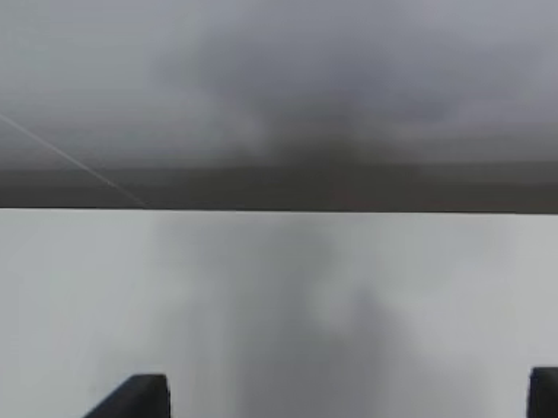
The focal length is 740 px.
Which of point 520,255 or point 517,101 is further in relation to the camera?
point 517,101

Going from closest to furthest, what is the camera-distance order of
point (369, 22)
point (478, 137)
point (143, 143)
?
point (369, 22) < point (478, 137) < point (143, 143)

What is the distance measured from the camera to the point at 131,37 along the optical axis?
0.44 meters

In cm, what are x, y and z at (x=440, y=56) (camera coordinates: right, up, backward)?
(9.0, 8.5, -41.2)

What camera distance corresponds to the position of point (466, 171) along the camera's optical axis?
52.4 cm

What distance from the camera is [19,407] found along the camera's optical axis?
0.44 meters

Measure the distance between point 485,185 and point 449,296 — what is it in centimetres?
19.0

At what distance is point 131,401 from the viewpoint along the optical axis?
0.350 ft

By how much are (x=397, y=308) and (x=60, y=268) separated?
0.713 feet

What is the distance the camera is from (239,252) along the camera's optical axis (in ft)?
1.42

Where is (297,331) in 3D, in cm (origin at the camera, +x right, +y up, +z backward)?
(1.0, -6.5, -39.4)

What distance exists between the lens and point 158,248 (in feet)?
1.49

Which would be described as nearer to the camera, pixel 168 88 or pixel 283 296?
pixel 283 296

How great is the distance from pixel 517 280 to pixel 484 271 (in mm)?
17

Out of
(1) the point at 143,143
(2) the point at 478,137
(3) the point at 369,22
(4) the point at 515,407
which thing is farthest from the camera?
(1) the point at 143,143

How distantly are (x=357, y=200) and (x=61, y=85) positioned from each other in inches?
9.17

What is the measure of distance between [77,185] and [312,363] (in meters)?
0.34

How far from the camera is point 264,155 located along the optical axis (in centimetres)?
55.1

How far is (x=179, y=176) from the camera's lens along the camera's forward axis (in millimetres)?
604

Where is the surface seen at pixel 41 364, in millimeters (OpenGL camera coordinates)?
(-137, -91, -445)

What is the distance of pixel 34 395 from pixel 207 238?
0.13 metres

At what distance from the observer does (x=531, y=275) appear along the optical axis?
36.1 cm
